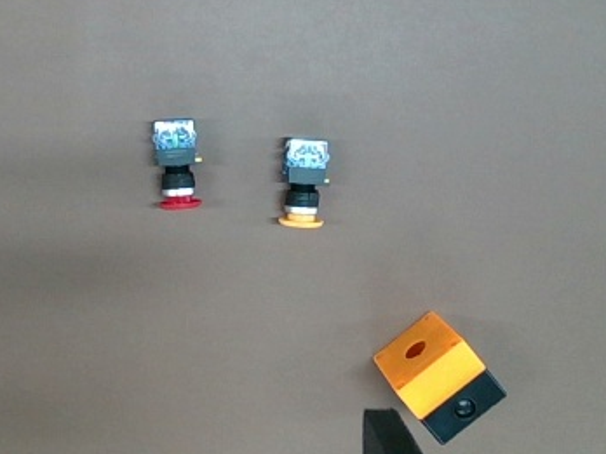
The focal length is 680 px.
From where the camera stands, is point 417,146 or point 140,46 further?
point 417,146

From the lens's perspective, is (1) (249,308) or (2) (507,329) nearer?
(1) (249,308)

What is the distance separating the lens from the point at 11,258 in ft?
1.90

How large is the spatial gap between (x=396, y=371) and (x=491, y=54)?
29.0 cm

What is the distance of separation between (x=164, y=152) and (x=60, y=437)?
0.29m

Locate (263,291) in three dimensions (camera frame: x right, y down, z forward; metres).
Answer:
(-0.037, 0.058, 0.622)

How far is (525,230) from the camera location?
649 millimetres

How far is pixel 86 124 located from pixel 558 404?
516mm

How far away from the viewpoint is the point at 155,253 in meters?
0.60

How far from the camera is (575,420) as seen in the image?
700 mm

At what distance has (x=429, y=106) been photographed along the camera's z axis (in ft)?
2.00

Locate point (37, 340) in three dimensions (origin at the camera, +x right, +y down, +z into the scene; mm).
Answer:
(-243, 104, 597)

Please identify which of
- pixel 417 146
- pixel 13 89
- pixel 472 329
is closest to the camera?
pixel 13 89

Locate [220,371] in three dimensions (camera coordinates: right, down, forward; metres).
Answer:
(-0.078, 0.134, 0.632)

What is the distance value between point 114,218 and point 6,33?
0.605ft

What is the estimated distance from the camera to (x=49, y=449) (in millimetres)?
622

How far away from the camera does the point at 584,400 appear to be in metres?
0.70

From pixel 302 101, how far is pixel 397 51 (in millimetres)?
94

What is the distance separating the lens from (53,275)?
1.927 feet

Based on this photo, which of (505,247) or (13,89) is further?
(505,247)

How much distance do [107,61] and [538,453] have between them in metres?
0.55

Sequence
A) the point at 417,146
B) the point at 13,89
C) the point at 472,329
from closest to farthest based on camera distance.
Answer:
1. the point at 13,89
2. the point at 417,146
3. the point at 472,329

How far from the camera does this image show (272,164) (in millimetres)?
598
